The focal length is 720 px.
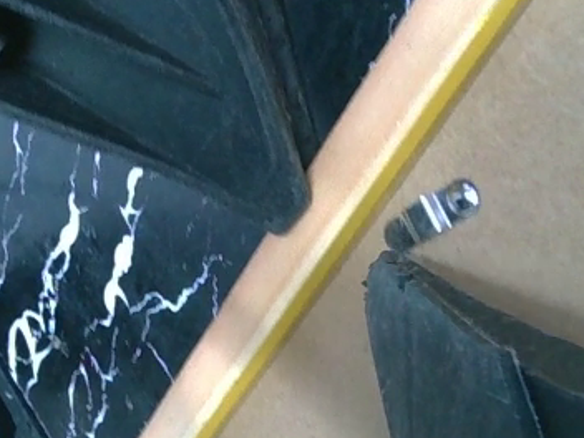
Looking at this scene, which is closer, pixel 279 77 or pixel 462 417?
pixel 462 417

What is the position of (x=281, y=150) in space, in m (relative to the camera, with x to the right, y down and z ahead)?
(-0.003, -0.014, 0.146)

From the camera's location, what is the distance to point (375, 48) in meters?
0.17

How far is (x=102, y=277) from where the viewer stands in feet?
0.81

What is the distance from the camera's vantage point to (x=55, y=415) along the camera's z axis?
0.891ft

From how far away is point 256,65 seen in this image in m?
0.14

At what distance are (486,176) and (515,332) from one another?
0.152 ft

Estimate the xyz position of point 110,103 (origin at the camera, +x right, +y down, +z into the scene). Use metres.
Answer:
(-0.038, -0.024, 0.146)

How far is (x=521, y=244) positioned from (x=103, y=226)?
0.15 meters

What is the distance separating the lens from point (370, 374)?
162 millimetres

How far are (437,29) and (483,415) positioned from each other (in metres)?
0.07

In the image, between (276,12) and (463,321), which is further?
(276,12)

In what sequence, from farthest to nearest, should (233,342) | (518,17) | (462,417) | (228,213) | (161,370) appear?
(161,370) → (228,213) → (233,342) → (518,17) → (462,417)

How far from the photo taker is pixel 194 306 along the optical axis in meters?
0.21

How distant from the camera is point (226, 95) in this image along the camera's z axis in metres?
0.14

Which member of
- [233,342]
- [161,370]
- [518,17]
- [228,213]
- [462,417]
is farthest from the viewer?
[161,370]

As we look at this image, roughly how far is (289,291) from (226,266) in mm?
43

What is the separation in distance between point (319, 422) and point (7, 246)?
0.584 feet

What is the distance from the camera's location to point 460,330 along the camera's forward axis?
0.339ft

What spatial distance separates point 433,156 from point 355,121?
0.02 meters

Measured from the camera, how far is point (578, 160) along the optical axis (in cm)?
13.2

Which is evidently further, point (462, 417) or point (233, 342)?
point (233, 342)

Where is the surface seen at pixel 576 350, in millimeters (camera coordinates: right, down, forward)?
(35, 17, 97)
